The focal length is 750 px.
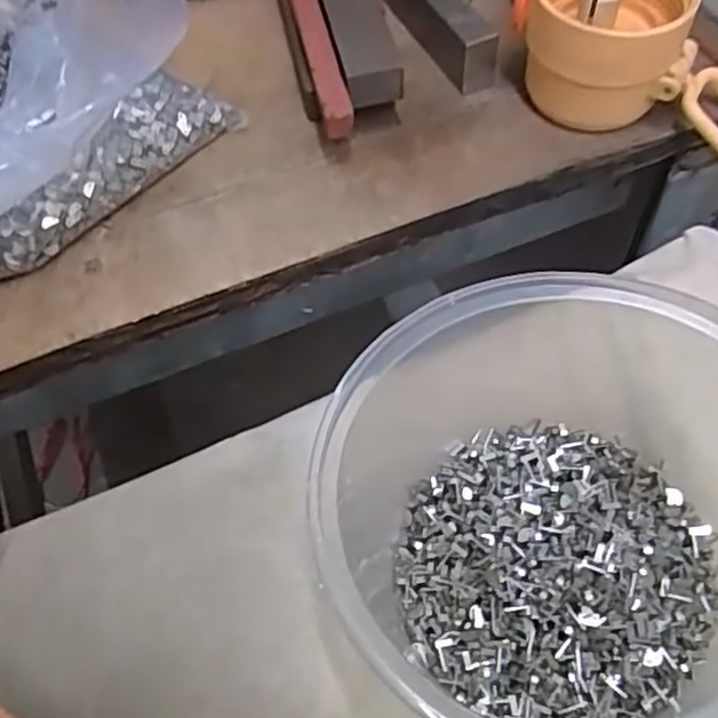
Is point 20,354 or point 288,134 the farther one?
point 288,134

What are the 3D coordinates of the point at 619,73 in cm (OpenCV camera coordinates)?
(10.3, -11.2, 30.8)

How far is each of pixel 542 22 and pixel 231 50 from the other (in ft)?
0.514

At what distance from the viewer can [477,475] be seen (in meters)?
0.255

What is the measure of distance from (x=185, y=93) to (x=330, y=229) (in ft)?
0.306

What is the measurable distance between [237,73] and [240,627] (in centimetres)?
25.8

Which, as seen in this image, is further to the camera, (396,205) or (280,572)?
(396,205)

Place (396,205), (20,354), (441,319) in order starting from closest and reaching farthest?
(441,319) < (20,354) < (396,205)

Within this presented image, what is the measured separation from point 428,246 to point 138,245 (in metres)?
0.121

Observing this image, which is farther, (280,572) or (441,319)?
(280,572)

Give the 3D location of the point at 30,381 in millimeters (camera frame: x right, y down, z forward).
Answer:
(-125, 9, 290)

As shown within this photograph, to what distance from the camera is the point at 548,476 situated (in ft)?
0.816

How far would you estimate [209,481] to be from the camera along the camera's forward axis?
28.5 cm

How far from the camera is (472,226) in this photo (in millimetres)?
331

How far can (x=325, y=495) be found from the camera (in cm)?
19.7

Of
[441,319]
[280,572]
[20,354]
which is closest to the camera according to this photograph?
[441,319]

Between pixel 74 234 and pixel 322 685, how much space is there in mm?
202

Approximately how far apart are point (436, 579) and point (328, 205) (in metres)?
0.162

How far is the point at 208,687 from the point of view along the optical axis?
23.5 centimetres

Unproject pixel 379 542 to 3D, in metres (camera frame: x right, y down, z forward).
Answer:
(0.007, 0.064, 0.256)

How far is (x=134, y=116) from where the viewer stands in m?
0.329

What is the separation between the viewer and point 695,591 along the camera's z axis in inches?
8.99

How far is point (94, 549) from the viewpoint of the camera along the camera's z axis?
26.9 cm
